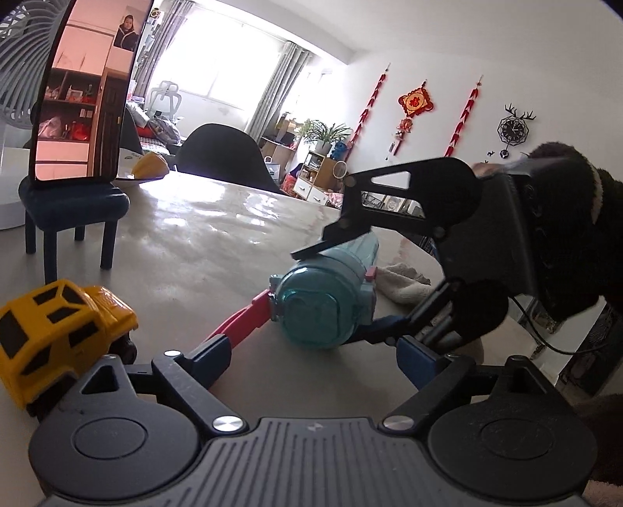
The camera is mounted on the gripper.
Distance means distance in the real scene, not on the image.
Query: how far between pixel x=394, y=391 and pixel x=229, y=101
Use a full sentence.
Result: Between pixel x=394, y=391 and pixel x=229, y=101, the distance is 5.280 m.
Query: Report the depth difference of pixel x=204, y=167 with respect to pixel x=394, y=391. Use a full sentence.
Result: Along the optical axis, pixel x=204, y=167 lies beyond pixel x=394, y=391 by 0.791 m.
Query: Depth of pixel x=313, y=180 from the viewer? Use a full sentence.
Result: The scene depth at pixel x=313, y=180 is 3.591 m.
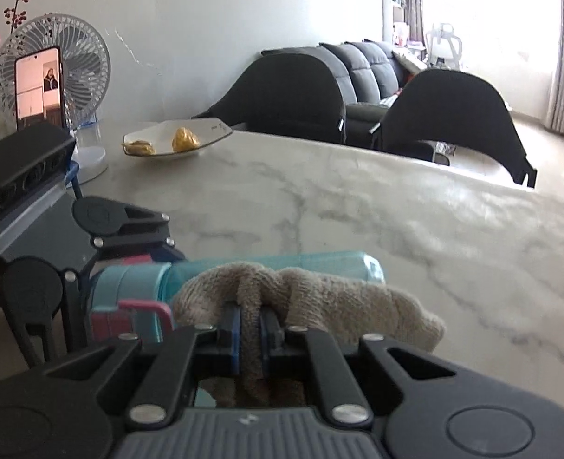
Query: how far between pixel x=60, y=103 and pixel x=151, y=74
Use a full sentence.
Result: Between pixel x=60, y=103 and pixel x=151, y=74, the distance is 0.676 m.
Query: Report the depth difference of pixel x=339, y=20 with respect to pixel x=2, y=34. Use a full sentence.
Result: Along the optical axis, pixel x=339, y=20 lies beyond pixel x=2, y=34 by 1.694 m.
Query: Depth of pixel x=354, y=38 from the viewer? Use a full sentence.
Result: The scene depth at pixel x=354, y=38 is 2.449 m.
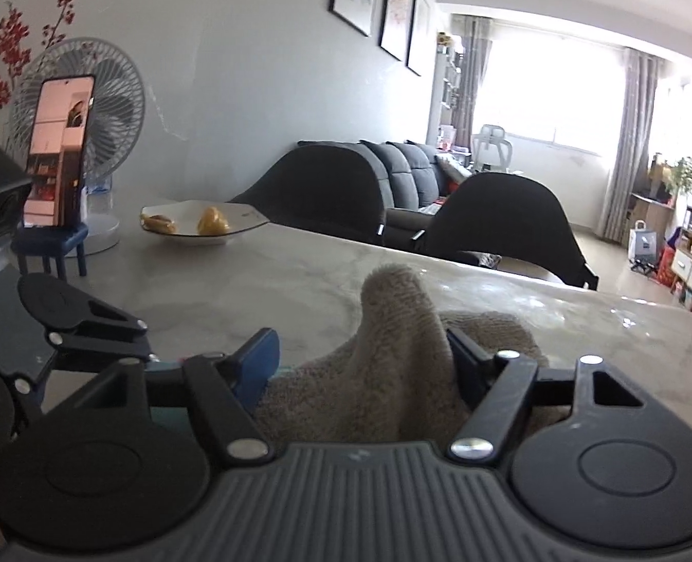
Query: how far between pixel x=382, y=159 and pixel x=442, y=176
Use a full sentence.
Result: Between pixel x=382, y=159 and pixel x=442, y=176, the distance is 1.328 m.
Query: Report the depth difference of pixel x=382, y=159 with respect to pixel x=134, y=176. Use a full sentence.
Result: Along the optical axis, pixel x=382, y=159 lies beyond pixel x=134, y=176 by 1.157 m.
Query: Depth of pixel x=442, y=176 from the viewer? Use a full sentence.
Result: The scene depth at pixel x=442, y=176 is 3.086 m.
